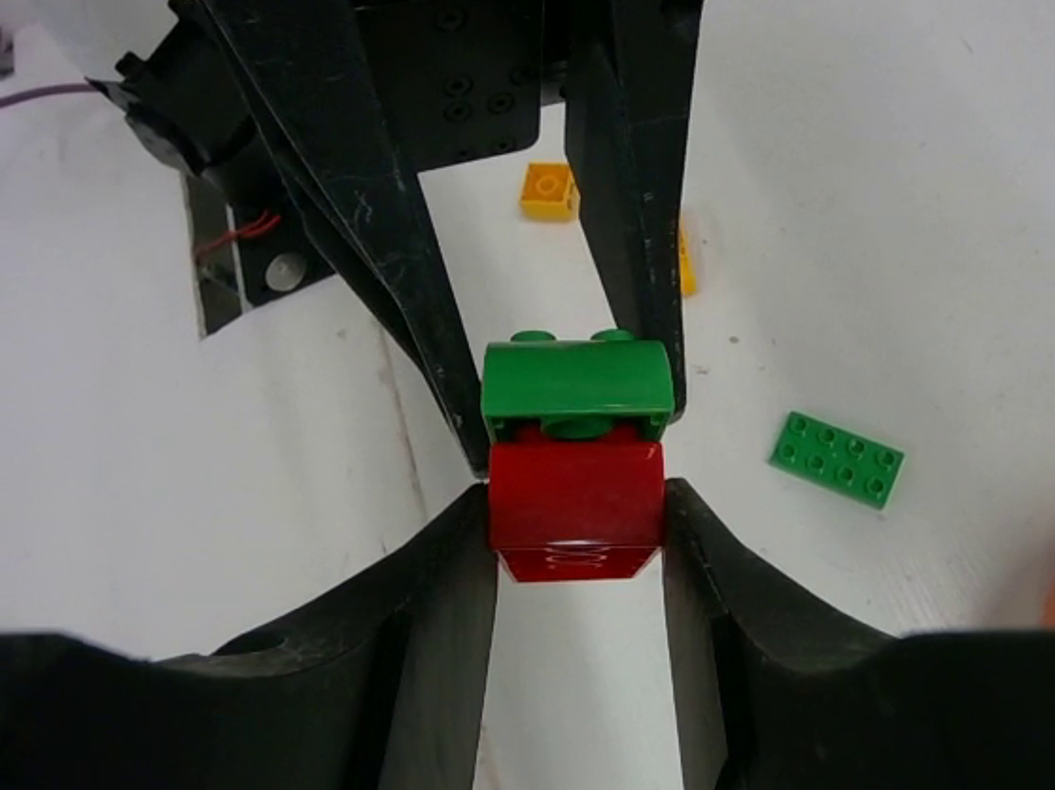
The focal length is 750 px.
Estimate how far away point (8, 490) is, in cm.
51.2
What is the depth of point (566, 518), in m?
0.134
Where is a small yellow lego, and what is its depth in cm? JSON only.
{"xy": [549, 193], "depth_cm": 48.0}
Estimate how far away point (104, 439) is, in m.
0.510
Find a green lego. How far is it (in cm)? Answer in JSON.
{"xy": [825, 454], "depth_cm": 40.0}
